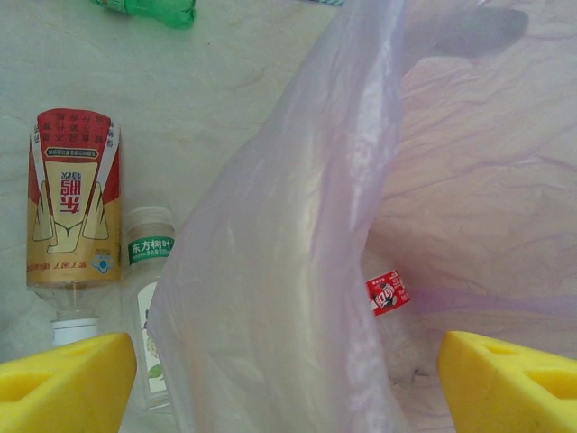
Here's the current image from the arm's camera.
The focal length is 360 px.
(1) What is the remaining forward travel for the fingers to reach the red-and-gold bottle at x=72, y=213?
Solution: 16.9 cm
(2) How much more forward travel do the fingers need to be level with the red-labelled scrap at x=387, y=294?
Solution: 19.5 cm
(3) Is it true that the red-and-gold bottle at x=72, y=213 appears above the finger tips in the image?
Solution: yes
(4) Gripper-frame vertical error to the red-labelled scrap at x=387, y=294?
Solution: 13.5 cm down
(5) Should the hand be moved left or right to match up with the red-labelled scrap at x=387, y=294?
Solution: right
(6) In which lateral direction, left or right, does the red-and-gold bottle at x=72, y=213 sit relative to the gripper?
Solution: left
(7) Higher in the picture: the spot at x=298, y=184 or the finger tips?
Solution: the spot at x=298, y=184
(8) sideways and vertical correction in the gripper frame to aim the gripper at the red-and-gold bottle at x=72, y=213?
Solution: 15.7 cm to the left, then 3.9 cm down
